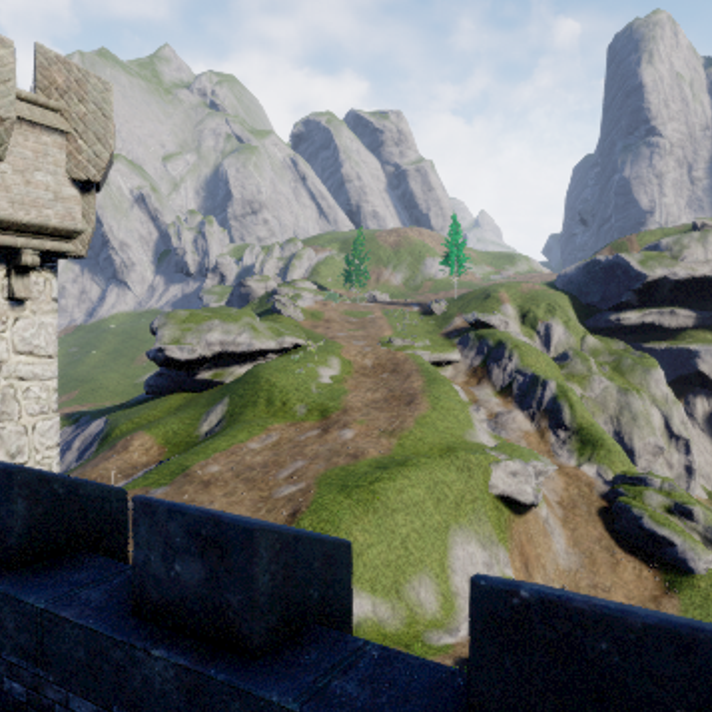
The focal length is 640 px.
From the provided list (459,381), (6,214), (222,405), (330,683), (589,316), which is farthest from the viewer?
(589,316)

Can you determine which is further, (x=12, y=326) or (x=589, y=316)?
(x=589, y=316)

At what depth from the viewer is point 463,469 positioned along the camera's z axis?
35.8 metres

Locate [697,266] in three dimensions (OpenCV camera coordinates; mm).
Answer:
(37317, -9745, 65588)

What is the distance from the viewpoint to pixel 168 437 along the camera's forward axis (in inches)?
1954

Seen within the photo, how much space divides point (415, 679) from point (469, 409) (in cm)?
4814

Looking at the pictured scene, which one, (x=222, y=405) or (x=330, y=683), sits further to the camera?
(x=222, y=405)

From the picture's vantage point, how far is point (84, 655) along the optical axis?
5360mm

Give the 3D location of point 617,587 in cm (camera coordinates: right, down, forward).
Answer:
(1497, 1316, 3523)

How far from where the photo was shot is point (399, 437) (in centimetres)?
4106

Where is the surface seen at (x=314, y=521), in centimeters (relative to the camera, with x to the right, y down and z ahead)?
(-190, 826, 3260)

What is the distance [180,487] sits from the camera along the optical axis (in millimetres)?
37687

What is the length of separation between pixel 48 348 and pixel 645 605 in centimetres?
3359

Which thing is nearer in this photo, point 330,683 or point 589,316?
point 330,683

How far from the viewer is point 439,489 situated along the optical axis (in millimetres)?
34795

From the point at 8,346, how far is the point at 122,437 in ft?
139

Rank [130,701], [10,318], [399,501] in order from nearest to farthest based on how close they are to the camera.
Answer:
[130,701] → [10,318] → [399,501]

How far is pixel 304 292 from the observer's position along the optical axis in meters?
77.8

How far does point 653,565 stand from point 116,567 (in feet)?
122

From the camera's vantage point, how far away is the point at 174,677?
4768mm

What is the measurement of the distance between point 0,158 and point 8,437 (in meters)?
4.66

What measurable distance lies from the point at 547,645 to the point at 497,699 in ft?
1.59

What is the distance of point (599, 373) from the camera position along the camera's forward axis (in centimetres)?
6033
